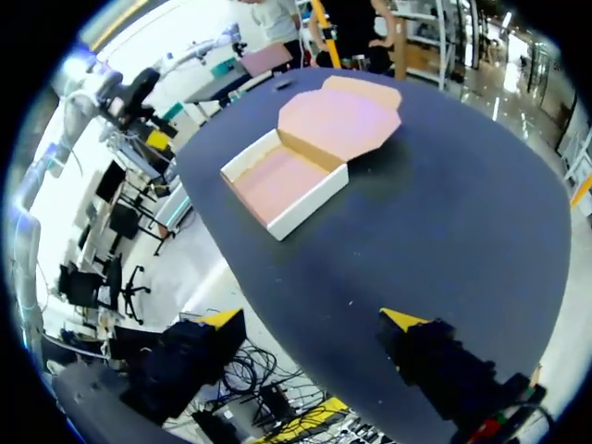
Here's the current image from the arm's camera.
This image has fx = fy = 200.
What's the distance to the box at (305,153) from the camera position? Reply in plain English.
The camera sees the box at (305,153) at a depth of 32.7 centimetres.
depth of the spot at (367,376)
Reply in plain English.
The spot at (367,376) is at a depth of 17.7 centimetres.
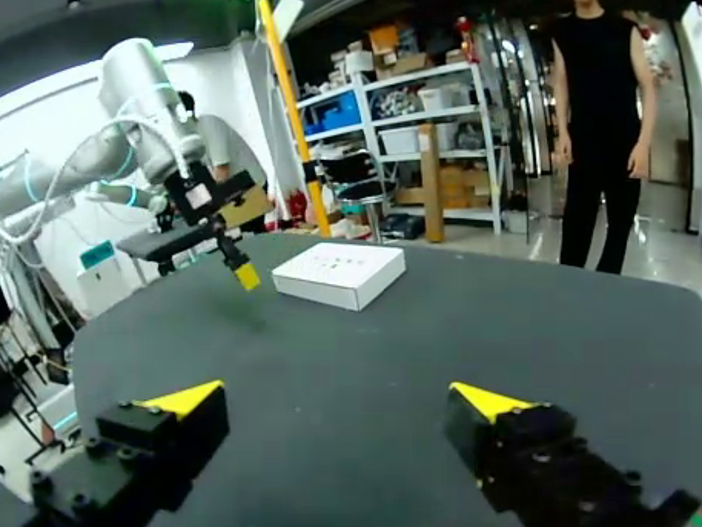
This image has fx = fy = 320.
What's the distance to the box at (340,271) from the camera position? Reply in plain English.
The camera sees the box at (340,271) at a depth of 53.0 centimetres.
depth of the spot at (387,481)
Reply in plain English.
The spot at (387,481) is at a depth of 22.2 centimetres.
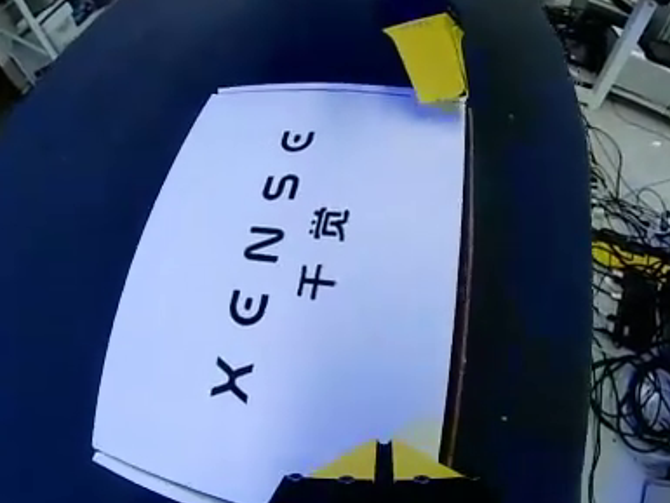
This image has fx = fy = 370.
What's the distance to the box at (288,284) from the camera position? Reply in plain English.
The camera sees the box at (288,284) at a depth of 13.7 centimetres.
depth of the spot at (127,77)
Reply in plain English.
The spot at (127,77) is at a depth of 29.9 centimetres.
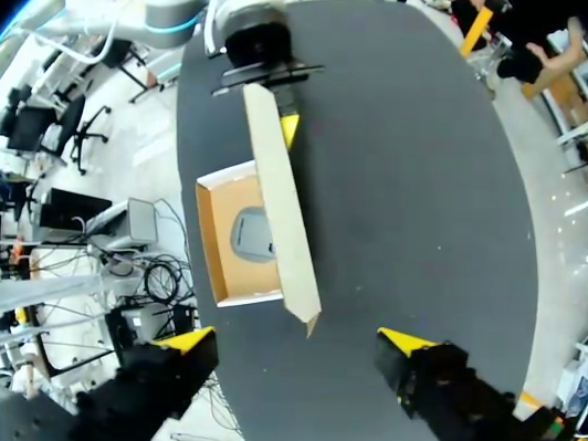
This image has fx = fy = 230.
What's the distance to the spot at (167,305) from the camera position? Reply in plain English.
The camera sees the spot at (167,305) at a depth of 102.5 centimetres.
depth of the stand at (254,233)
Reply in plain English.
The stand at (254,233) is at a depth of 33.6 centimetres.
